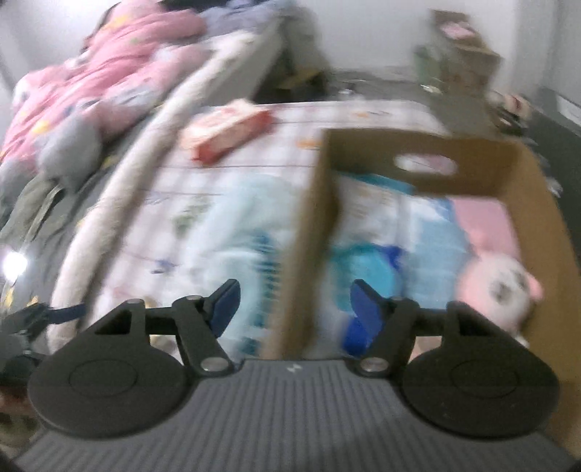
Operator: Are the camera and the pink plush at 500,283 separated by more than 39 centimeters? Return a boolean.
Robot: false
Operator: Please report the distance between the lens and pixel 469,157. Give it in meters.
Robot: 0.300 meters
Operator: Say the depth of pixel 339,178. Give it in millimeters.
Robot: 367 millimeters
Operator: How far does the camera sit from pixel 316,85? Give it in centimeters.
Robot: 145.4 centimeters
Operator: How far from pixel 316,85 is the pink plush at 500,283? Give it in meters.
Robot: 1.537 meters
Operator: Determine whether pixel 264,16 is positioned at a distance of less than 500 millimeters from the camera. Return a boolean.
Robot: false
